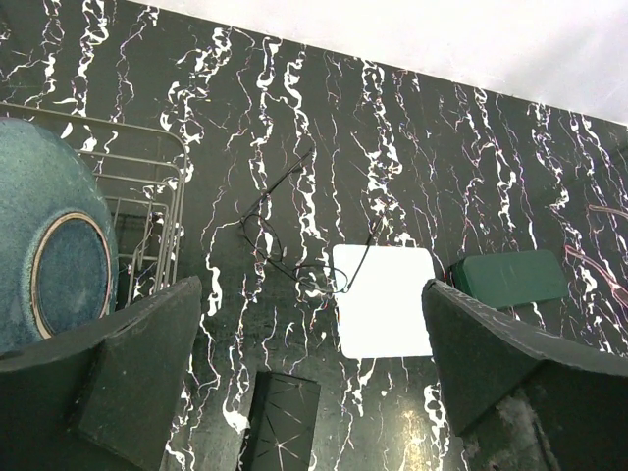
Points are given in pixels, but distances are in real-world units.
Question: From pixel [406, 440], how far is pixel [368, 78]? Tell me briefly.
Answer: About 51.2 centimeters, straight-line.

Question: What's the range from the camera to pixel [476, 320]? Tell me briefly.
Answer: Close to 10.1 centimeters.

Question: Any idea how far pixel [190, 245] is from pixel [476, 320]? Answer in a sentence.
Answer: They're about 36.0 centimeters apart.

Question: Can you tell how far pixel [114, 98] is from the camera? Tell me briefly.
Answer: Approximately 45.5 centimeters.

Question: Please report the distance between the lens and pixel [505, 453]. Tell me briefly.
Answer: Roughly 8.5 centimeters from the viewpoint.

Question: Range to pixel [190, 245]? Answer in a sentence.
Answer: The camera is 41.4 centimeters from pixel [190, 245].

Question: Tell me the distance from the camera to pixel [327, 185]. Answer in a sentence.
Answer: The camera is 50.0 centimeters from pixel [327, 185].

